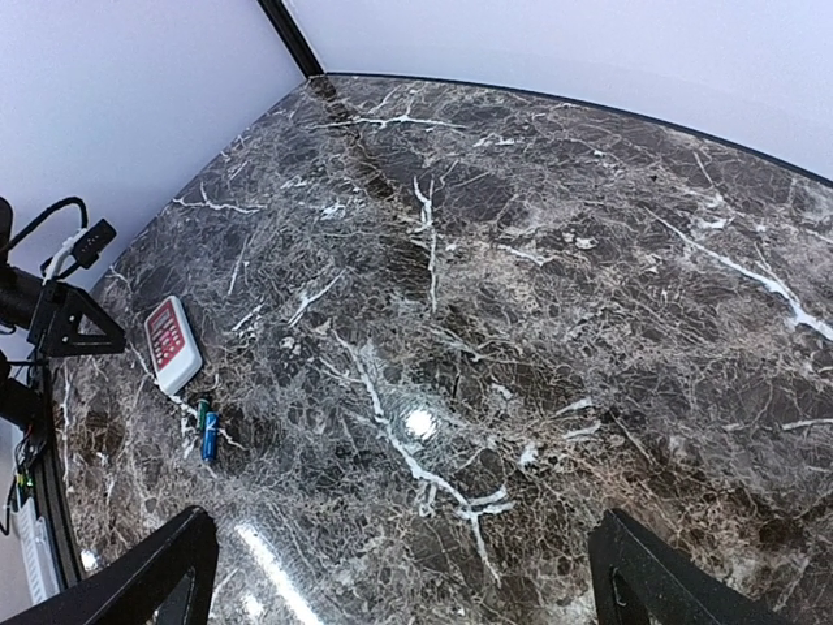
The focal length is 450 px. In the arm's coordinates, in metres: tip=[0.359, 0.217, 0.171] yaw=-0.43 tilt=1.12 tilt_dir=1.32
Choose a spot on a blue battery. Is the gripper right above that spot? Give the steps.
Blue battery: pixel (212, 419)
Going straight down, the gripper lands at: (512, 569)
Gap right in the image ~ -0.239 m
Gap up in the image ~ 0.125 m
Image right, in the arm's axes = (cos(yaw), sin(yaw)) = (cos(-0.43), sin(-0.43)) = (0.909, -0.417)
Image up, in the arm's axes = (-sin(yaw), cos(yaw)) = (0.417, 0.909)
Move = gap right * image right + gap up * image up = -0.239 * (0.909, -0.417) + 0.125 * (0.417, 0.909) = (-0.165, 0.213) m
Goal = tip + move = (0.359, 0.217) + (-0.165, 0.213) = (0.194, 0.430) m
Distance to move = sqrt((-0.165)**2 + 0.213**2) = 0.269 m
Lined up (within 0.02 m)? 0.269 >= 0.02, so no
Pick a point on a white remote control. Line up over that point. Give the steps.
White remote control: pixel (175, 352)
Going straight down, the gripper lands at: (512, 569)
Gap right in the image ~ -0.307 m
Gap up in the image ~ 0.202 m
Image right, in the arm's axes = (cos(yaw), sin(yaw)) = (cos(-0.43), sin(-0.43)) = (0.909, -0.417)
Image up, in the arm's axes = (-sin(yaw), cos(yaw)) = (0.417, 0.909)
Move = gap right * image right + gap up * image up = -0.307 * (0.909, -0.417) + 0.202 * (0.417, 0.909) = (-0.195, 0.312) m
Goal = tip + move = (0.359, 0.217) + (-0.195, 0.312) = (0.164, 0.529) m
Distance to move = sqrt((-0.195)**2 + 0.312**2) = 0.368 m
Lined up already (within 0.02 m)? 0.368 >= 0.02, so no
